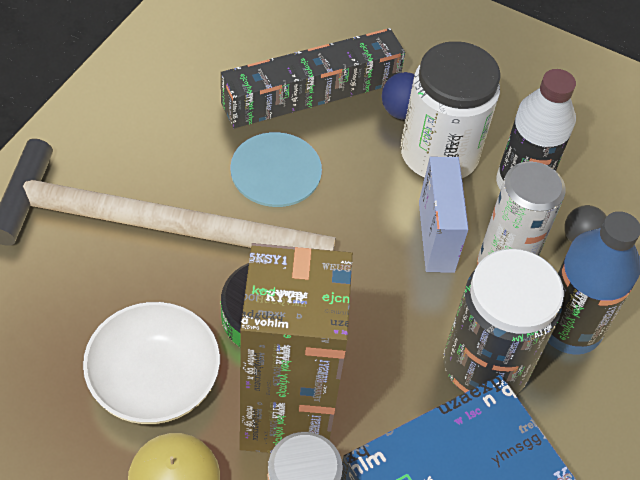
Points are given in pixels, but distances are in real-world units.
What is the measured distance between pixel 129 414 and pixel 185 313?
101 mm

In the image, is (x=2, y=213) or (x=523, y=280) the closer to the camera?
(x=523, y=280)

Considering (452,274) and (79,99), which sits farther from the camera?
(79,99)

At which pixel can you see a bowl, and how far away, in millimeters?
(151,362), 943 millimeters

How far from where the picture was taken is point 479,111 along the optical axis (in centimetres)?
99.6

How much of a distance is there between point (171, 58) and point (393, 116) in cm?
24.9

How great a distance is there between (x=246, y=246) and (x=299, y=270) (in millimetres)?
254

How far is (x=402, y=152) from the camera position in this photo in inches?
42.84

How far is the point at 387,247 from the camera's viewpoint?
40.68 inches

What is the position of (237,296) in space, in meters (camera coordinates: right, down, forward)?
(-0.073, 0.050, 0.951)

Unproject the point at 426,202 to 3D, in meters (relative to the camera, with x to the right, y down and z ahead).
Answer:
(0.101, -0.036, 1.020)

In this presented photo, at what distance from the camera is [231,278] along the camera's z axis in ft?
3.15

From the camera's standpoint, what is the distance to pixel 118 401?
91.6cm

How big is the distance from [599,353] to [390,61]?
0.37m

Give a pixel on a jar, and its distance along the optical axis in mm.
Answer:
(503,320), 838 mm

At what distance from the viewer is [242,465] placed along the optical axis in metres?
0.90

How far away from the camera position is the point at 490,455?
0.85 metres

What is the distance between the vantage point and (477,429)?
2.818 ft

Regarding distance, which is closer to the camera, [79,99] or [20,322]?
[20,322]
